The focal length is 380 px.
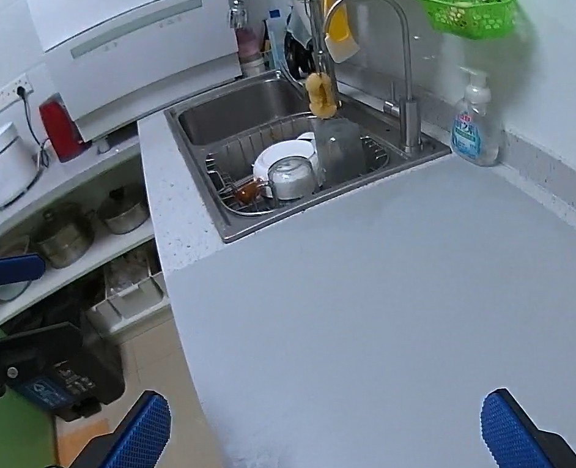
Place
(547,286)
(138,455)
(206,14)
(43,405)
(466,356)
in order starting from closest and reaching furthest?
(138,455) → (466,356) → (547,286) → (206,14) → (43,405)

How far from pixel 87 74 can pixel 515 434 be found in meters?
1.166

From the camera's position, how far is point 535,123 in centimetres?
44.7

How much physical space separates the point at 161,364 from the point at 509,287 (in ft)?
4.446

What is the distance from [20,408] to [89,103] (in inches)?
44.57

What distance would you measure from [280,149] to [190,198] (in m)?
0.214

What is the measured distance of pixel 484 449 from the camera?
0.774 ft

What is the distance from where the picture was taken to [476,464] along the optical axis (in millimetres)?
229

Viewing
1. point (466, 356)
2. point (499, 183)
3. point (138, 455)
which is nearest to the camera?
point (138, 455)

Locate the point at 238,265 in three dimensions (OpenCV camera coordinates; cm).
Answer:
(-6.2, 3.9, 46.8)

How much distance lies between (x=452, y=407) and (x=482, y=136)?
0.412 m

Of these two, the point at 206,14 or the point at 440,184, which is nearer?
the point at 440,184

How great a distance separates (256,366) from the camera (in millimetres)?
349

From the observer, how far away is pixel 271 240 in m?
0.493

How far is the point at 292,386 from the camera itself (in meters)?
0.325

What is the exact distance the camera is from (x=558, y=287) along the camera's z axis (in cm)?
33.7

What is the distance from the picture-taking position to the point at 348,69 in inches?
34.59

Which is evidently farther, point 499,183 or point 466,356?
point 499,183

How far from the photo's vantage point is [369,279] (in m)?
0.404

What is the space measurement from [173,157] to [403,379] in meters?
0.658

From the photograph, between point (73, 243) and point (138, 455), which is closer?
point (138, 455)

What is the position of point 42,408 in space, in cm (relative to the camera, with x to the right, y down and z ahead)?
(-101.0, 63.6, 115.0)

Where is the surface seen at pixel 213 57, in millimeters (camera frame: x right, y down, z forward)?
(-234, -545, 1049)
